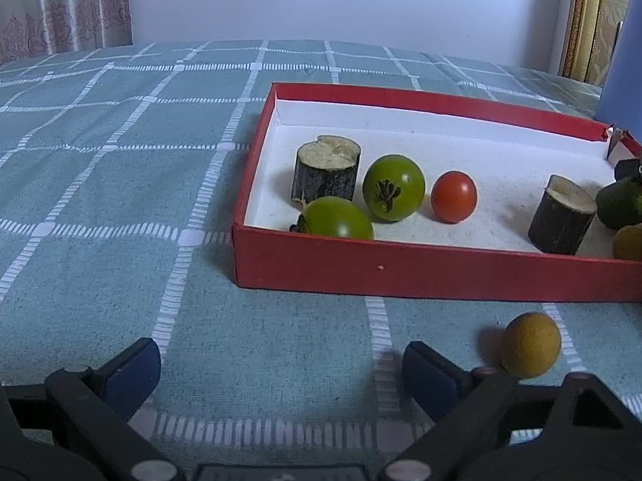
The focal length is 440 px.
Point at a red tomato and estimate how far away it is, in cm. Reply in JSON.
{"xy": [454, 196], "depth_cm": 21.8}
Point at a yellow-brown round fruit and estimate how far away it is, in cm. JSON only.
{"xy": [531, 344], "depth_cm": 14.2}
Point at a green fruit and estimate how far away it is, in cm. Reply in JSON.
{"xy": [623, 205], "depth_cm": 21.4}
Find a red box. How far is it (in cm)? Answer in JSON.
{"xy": [468, 276], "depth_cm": 17.5}
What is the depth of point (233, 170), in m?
0.28
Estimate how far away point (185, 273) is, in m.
0.20
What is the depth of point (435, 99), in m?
0.31
